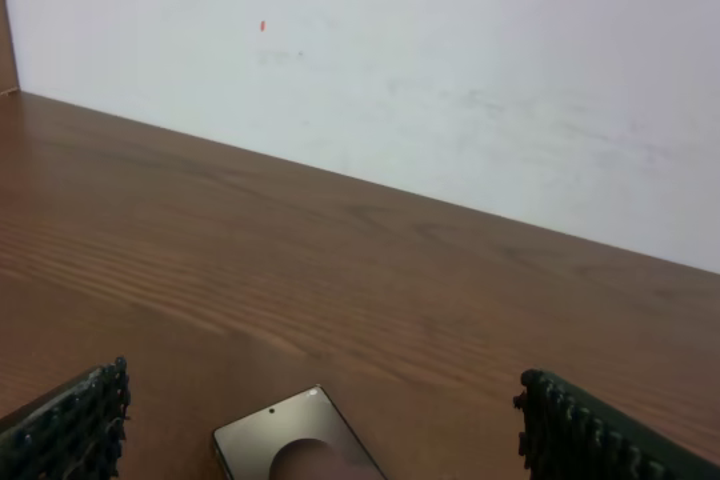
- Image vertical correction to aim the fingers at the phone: down
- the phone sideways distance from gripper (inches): left: 0.9
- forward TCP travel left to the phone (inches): 4.1
